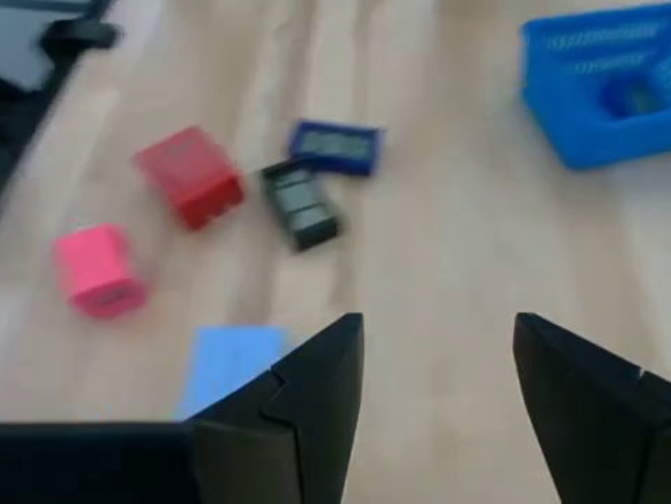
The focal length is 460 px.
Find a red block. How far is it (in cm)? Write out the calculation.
Position in the image: (190, 176)
Endpoints: (166, 138), (219, 215)
Size in the image = sqrt((219 - 166)**2 + (215 - 138)**2) = 93 px
Real size ~ 5.9 cm
Depth = focal length * real size / size in the image = 460 * 5.9 / 93 = 29.2 cm
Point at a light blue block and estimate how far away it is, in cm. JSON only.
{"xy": [229, 359], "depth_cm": 22.0}
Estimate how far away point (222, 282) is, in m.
0.272
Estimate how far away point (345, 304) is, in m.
0.271
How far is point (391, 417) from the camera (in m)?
0.240
